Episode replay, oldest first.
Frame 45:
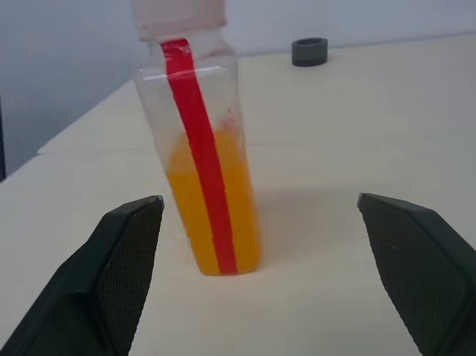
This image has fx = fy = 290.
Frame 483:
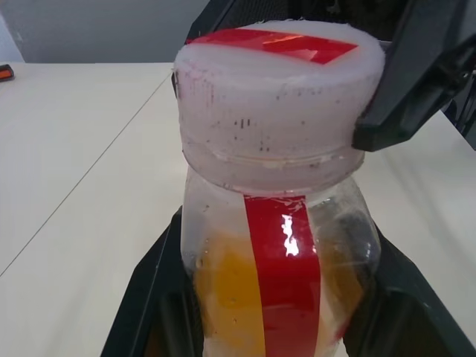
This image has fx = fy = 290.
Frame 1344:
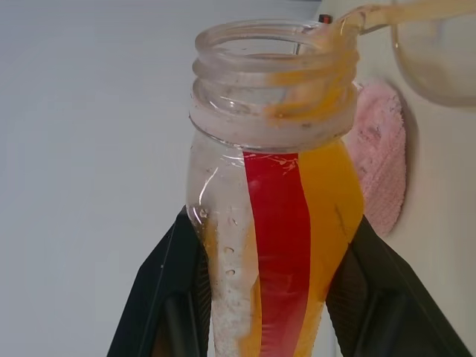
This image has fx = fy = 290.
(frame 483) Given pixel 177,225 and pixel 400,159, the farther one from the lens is pixel 400,159.
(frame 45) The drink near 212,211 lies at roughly 15.3 centimeters from the camera.
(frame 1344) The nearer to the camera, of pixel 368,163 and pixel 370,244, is pixel 370,244.
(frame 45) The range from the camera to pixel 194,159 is 13.8 centimeters.
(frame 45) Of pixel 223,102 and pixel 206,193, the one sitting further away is pixel 206,193.
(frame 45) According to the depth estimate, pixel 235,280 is 16.9 centimeters from the camera.
